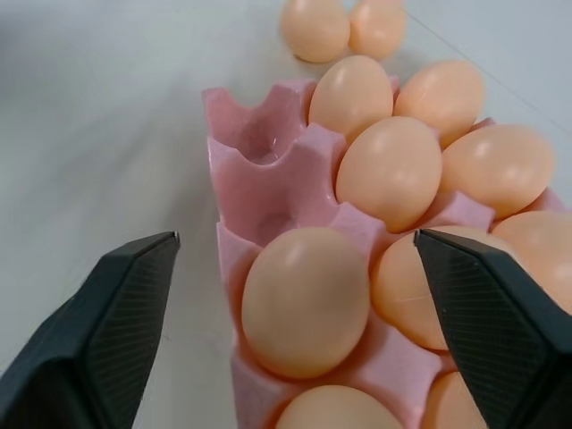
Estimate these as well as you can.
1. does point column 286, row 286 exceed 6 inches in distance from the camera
No
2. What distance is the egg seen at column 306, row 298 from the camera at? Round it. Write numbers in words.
Four inches
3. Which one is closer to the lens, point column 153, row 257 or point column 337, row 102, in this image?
Point column 153, row 257
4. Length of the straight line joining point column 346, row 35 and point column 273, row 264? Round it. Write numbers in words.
Six inches
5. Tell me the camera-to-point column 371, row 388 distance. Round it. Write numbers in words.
Four inches
